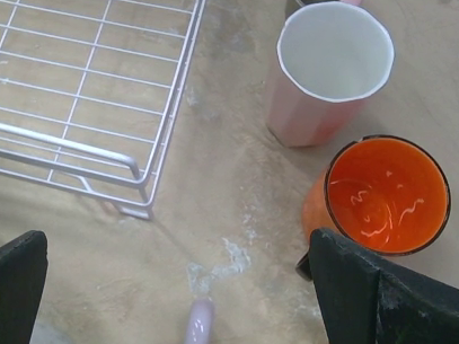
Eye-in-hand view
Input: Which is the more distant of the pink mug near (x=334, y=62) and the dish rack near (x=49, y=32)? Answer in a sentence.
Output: When the pink mug near (x=334, y=62) and the dish rack near (x=49, y=32) are compared by camera distance, the farther is the dish rack.
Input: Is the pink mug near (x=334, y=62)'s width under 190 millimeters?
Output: Yes
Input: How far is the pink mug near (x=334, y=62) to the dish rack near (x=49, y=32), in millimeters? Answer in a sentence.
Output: The dish rack near (x=49, y=32) lies at a distance from the pink mug near (x=334, y=62) of about 281 millimeters.
